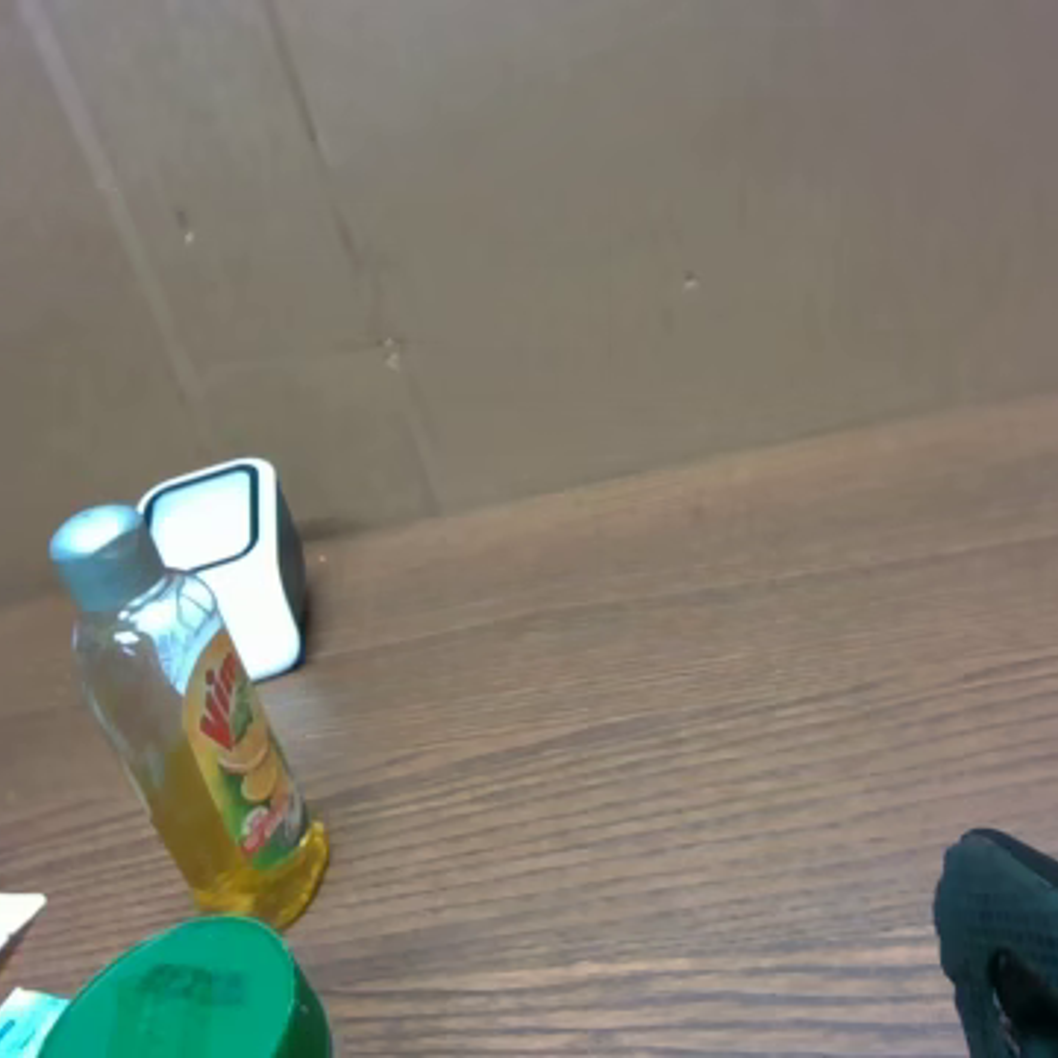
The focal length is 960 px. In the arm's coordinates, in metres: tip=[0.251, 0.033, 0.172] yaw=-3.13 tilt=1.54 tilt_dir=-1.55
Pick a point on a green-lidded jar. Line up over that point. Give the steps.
Green-lidded jar: at (204, 997)
Spot straight below the gripper: below the image
Gap right in the image ~ -0.100 m
Gap up in the image ~ 0.082 m
Image right, in the arm's axes = (cos(yaw), sin(yaw)) = (cos(-3.13), sin(-3.13)) = (-1.000, -0.012)
Image up, in the arm's axes = (-sin(yaw), cos(yaw)) = (0.012, -1.000)
Move = gap right * image right + gap up * image up = -0.100 * (-1.000, -0.012) + 0.082 * (0.012, -1.000) = (0.101, -0.081) m
Target = tip + move = (0.251, 0.033) + (0.101, -0.081) = (0.352, -0.048) m
Length of the move = sqrt(0.101**2 + (-0.081)**2) = 0.129 m
Lined up before moving (within 0.02 m)? 0.129 >= 0.02, so no
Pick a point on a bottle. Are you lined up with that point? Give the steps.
Bottle: at (171, 692)
Spot straight below the gripper: below the image
Gap right in the image ~ -0.133 m
Gap up in the image ~ 0.188 m
Image right, in the arm's axes = (cos(yaw), sin(yaw)) = (cos(-3.13), sin(-3.13)) = (-1.000, -0.012)
Image up, in the arm's axes = (-sin(yaw), cos(yaw)) = (0.012, -1.000)
Move = gap right * image right + gap up * image up = -0.133 * (-1.000, -0.012) + 0.188 * (0.012, -1.000) = (0.135, -0.186) m
Target = tip + move = (0.251, 0.033) + (0.135, -0.186) = (0.386, -0.153) m
Length of the move = sqrt(0.135**2 + (-0.186)**2) = 0.230 m
Lined up (within 0.02 m)? 0.230 >= 0.02, so no
